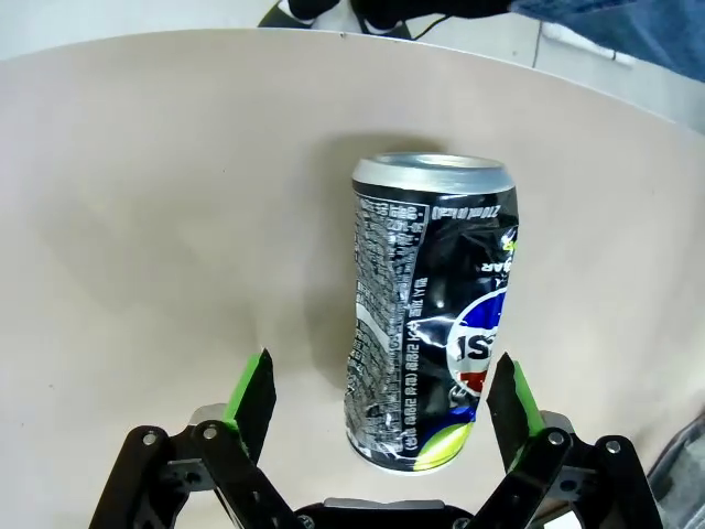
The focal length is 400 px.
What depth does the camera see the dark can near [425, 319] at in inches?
5 in
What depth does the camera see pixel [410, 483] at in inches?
9 in
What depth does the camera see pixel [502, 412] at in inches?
5 in
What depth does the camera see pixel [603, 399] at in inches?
10 in
